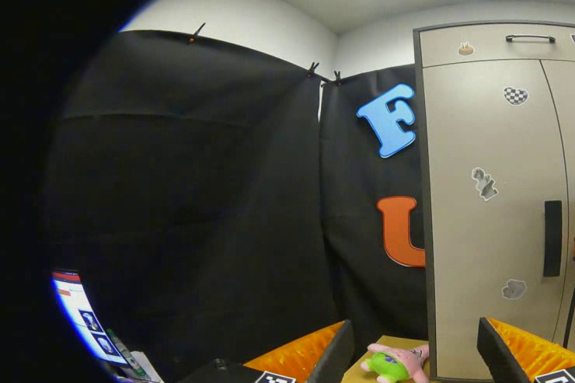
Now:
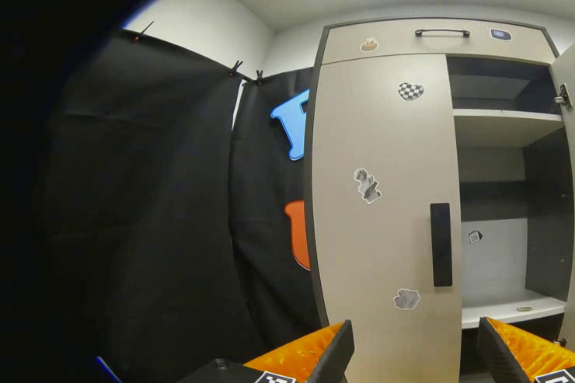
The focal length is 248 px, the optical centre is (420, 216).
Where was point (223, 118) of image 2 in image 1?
[308, 117]
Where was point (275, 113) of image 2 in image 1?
[361, 113]
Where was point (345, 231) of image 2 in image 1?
[460, 220]
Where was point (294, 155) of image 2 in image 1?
[384, 153]
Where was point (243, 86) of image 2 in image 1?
[323, 87]
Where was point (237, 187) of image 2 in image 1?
[324, 180]
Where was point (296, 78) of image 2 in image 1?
[377, 78]
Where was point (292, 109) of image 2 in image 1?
[378, 109]
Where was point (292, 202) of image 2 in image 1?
[385, 198]
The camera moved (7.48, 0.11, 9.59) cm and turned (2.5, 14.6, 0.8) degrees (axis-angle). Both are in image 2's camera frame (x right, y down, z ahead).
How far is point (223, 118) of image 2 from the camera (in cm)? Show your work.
Same point in image 1: (308, 117)
Lens distortion: too large to triangulate
Estimated depth ≈ 72.4 cm
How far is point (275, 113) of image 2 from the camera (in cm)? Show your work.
Same point in image 1: (361, 113)
Lens distortion: too large to triangulate
Estimated depth ≈ 86.8 cm
